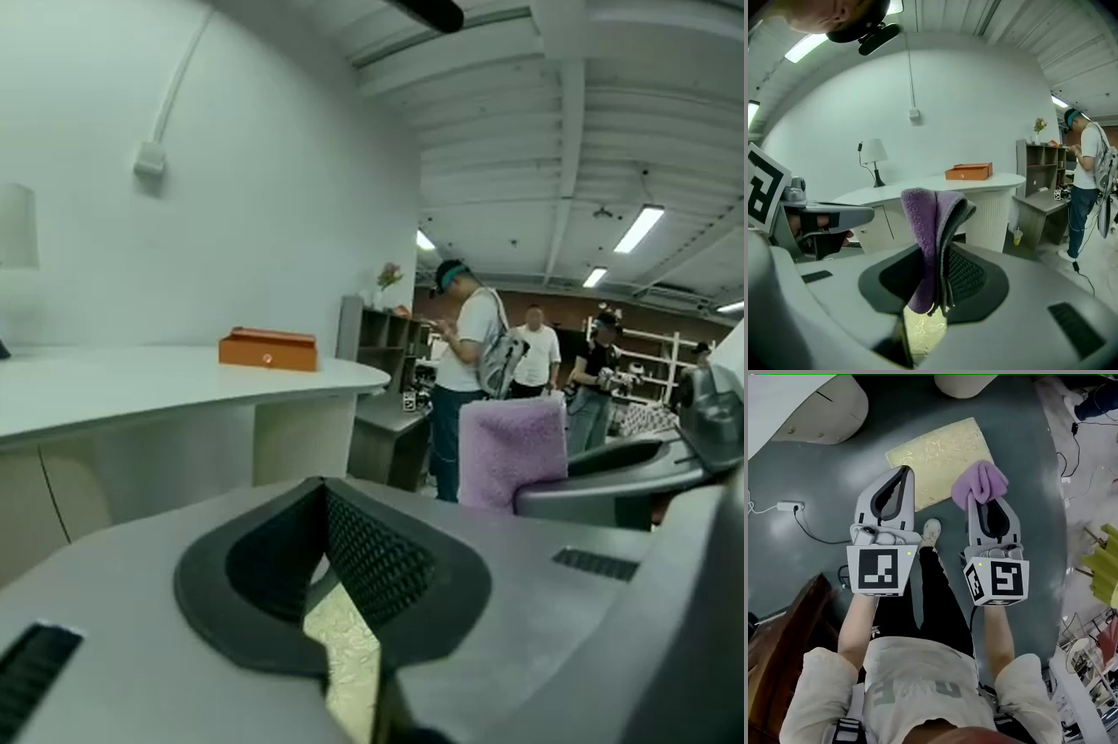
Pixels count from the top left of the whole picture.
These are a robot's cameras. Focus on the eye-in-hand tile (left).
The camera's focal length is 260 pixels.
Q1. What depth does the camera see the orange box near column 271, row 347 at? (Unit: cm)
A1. 56.8 cm

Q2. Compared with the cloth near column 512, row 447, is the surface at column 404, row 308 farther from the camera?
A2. yep

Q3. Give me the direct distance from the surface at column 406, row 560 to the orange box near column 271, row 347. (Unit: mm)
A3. 567 mm

